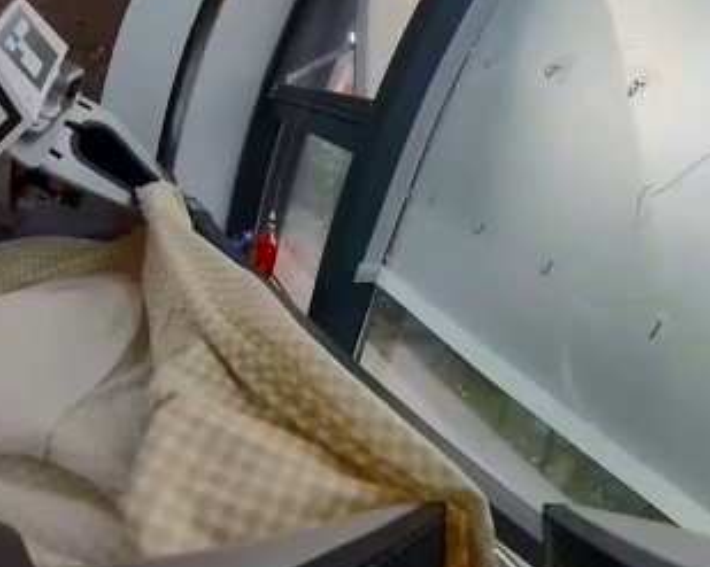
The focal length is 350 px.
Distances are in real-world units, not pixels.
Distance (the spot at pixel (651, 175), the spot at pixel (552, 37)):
33 cm
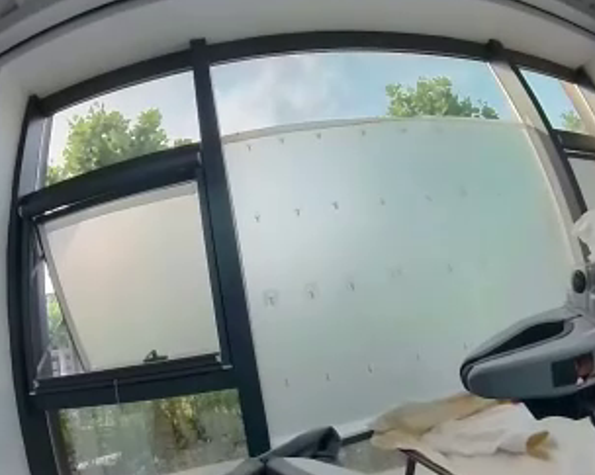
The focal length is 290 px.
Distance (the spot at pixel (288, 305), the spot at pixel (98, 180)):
91 cm
